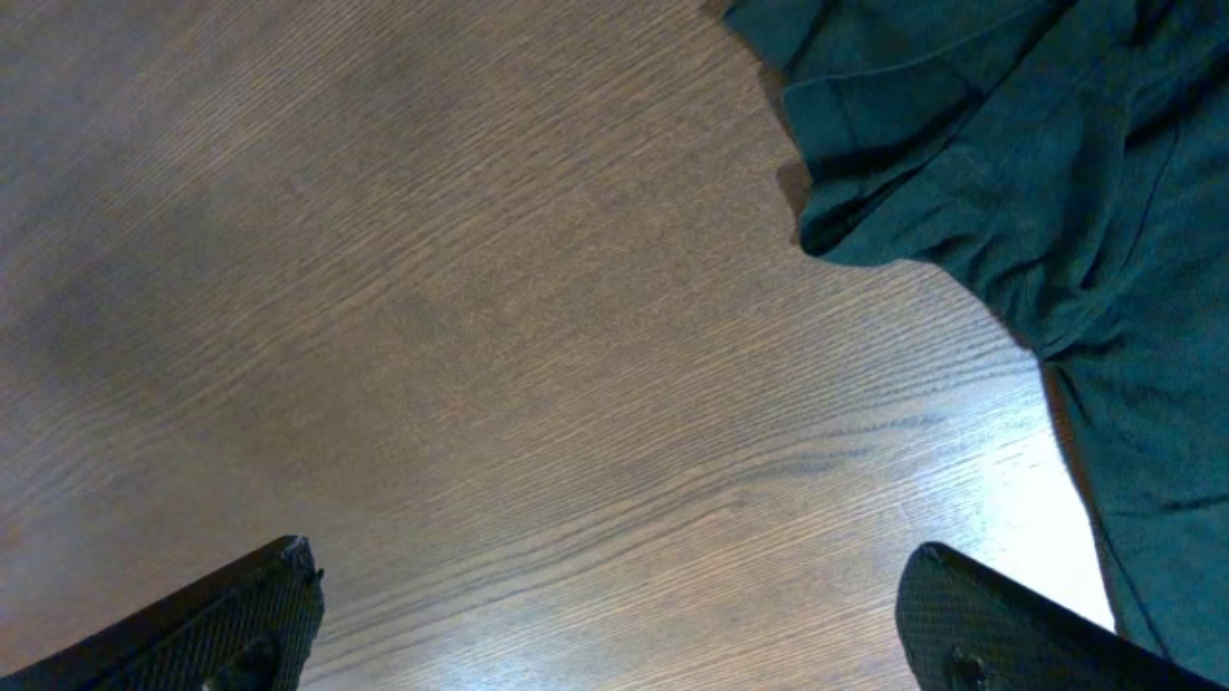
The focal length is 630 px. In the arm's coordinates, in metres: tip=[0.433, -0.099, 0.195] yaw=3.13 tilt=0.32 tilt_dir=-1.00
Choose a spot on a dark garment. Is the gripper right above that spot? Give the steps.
Dark garment: at (1009, 123)
Spot straight below the gripper: (687, 348)
Offset right in the image: about 0.122 m
Offset up in the image: about 0.096 m
Image right, in the arm's axes = (cos(yaw), sin(yaw)) = (cos(3.13), sin(3.13)) = (-1.000, 0.012)
Image up, in the arm's axes = (-sin(yaw), cos(yaw)) = (-0.012, -1.000)
Move = offset right * image right + offset up * image up = 0.122 * (-1.000, 0.012) + 0.096 * (-0.012, -1.000) = (-0.123, -0.095) m
Goal = tip + move = (0.433, -0.099) + (-0.123, -0.095) = (0.310, -0.194) m
Length of the move = sqrt((-0.123)^2 + (-0.095)^2) = 0.155 m
Lined up (within 0.02 m)? 0.155 >= 0.02, so no
